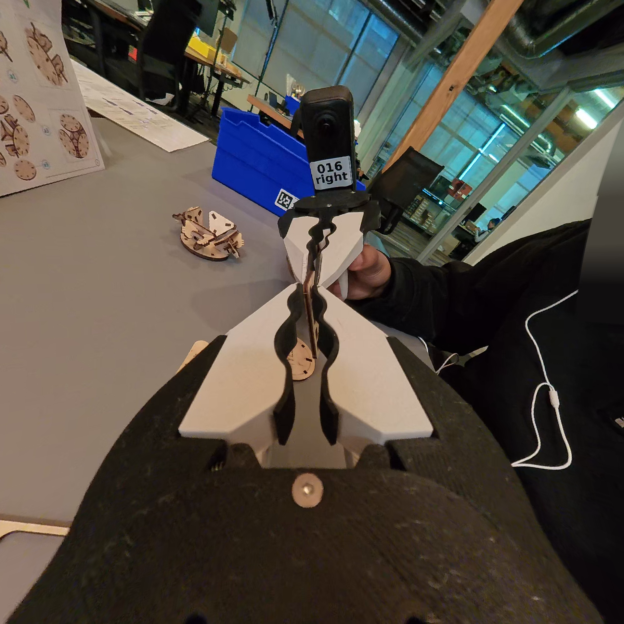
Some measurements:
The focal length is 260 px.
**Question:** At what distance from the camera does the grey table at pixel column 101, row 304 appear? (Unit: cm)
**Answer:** Roughly 18 cm.

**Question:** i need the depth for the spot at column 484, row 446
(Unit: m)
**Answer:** Depth: 0.06 m.

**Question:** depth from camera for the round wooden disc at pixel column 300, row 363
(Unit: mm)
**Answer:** Roughly 233 mm.

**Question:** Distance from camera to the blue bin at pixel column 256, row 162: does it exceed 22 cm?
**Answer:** yes

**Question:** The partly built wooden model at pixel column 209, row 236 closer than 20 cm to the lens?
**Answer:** no

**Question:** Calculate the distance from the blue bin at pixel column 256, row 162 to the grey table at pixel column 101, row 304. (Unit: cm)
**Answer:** approx 34 cm

